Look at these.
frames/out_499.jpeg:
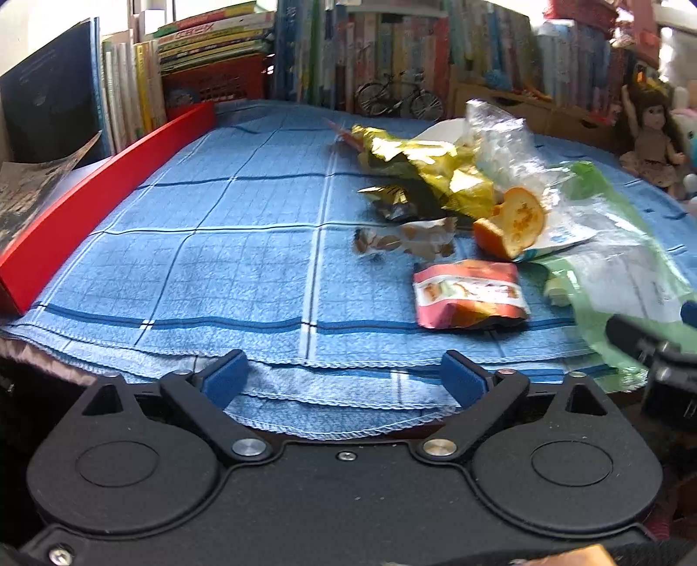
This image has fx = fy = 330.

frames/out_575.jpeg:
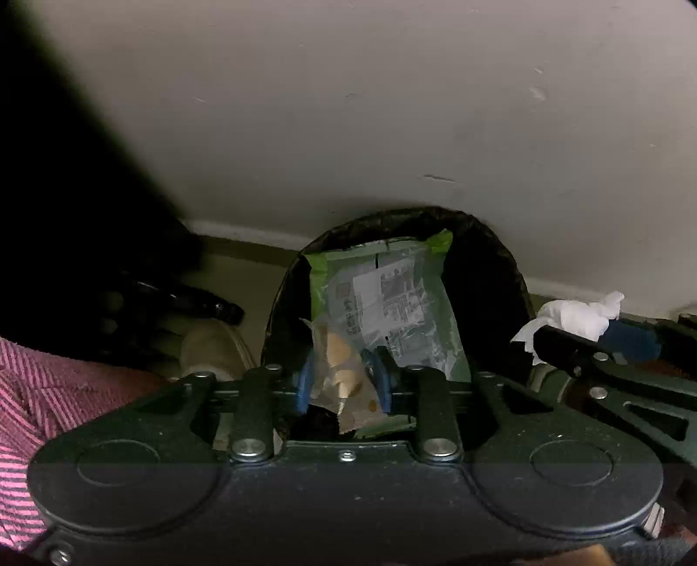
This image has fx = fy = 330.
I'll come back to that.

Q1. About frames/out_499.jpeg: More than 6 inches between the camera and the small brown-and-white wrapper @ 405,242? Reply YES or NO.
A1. YES

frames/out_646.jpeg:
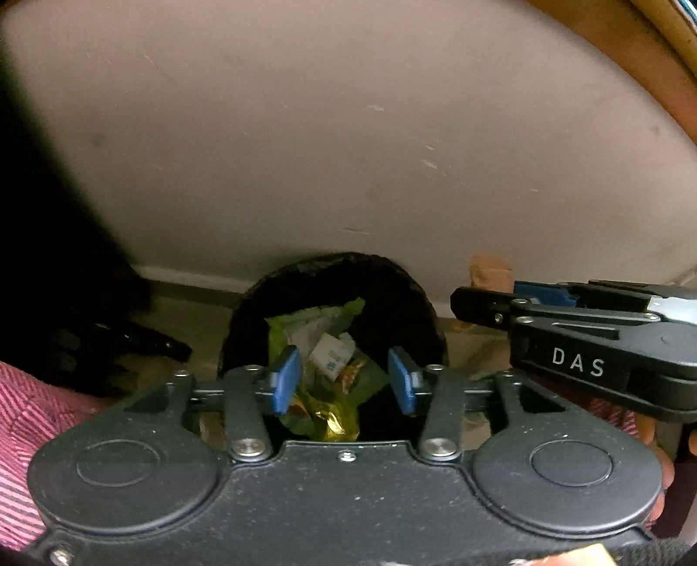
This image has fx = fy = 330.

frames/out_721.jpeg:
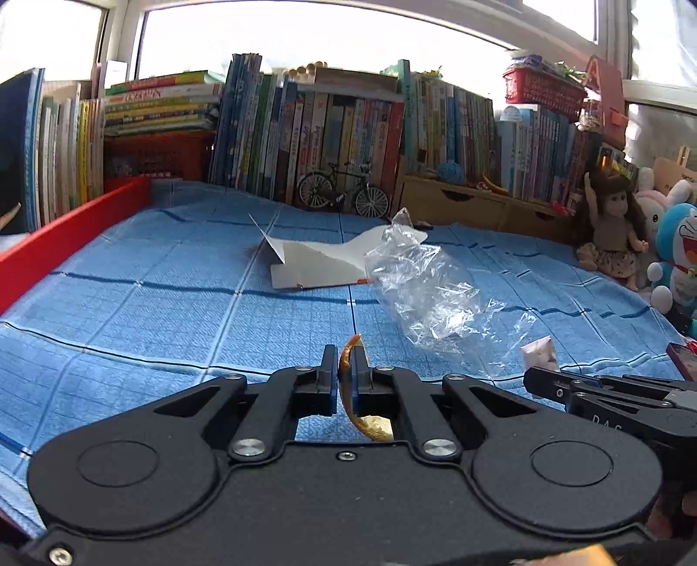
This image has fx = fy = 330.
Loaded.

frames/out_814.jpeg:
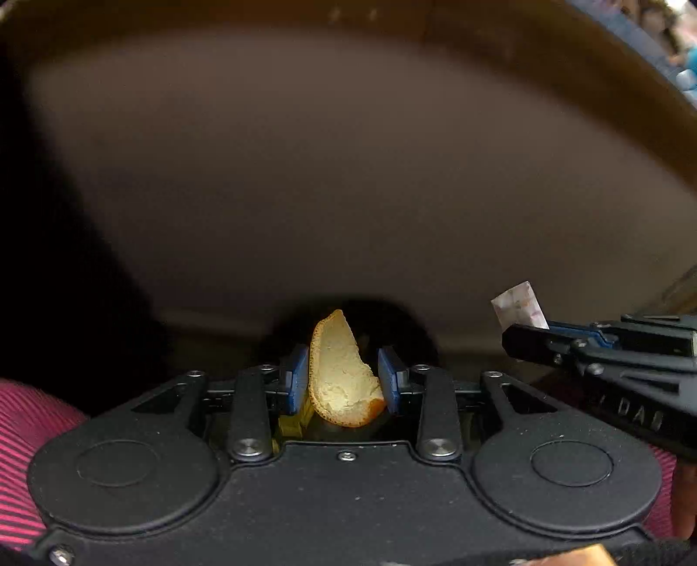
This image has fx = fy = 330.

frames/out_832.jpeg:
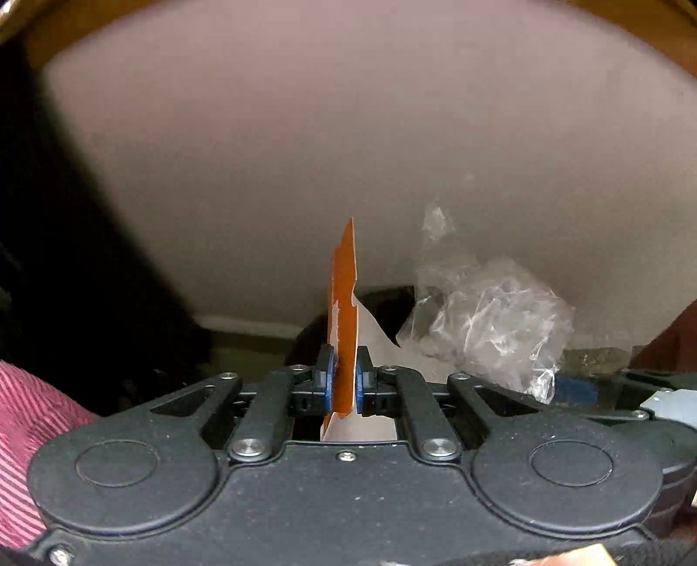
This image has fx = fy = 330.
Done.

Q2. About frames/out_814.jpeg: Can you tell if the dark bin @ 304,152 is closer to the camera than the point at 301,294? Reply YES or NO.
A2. YES

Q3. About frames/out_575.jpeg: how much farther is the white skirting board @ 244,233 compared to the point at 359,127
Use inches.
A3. 9.1 inches

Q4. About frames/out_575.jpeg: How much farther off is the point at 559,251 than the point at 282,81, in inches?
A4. 6.1 inches

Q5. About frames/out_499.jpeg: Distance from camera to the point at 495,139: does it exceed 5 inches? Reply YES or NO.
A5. YES

